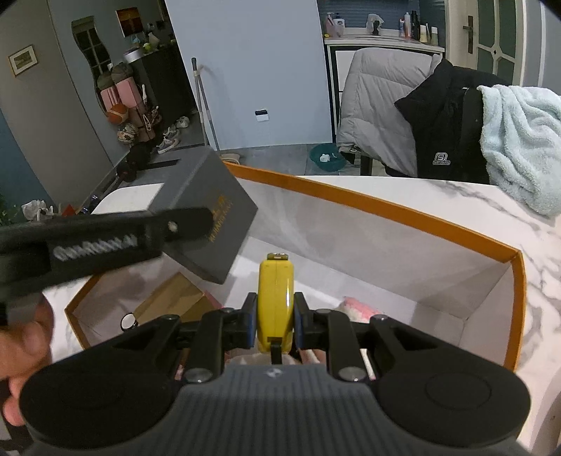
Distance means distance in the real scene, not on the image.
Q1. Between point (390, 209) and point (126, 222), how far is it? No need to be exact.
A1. 7 inches

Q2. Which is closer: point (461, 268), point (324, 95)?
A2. point (461, 268)

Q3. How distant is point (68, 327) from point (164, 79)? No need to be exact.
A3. 118 inches

